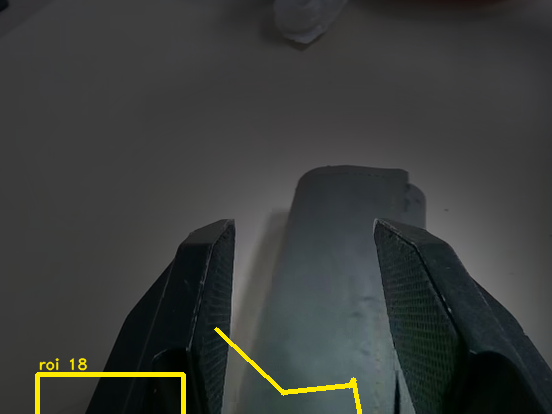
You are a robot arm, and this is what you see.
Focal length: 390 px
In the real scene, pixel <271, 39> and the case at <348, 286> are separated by 24.3 centimetres, point to point.
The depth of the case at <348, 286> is 14.4 centimetres.
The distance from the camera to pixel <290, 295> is 14.5 centimetres.
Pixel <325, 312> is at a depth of 13.8 centimetres.
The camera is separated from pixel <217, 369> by 7.4 centimetres.
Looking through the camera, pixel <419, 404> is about 7.5 centimetres away.
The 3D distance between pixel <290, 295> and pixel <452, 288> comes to 8.3 centimetres.
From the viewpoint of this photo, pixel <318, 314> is 13.8 centimetres away.
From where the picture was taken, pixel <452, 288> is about 6.8 centimetres away.
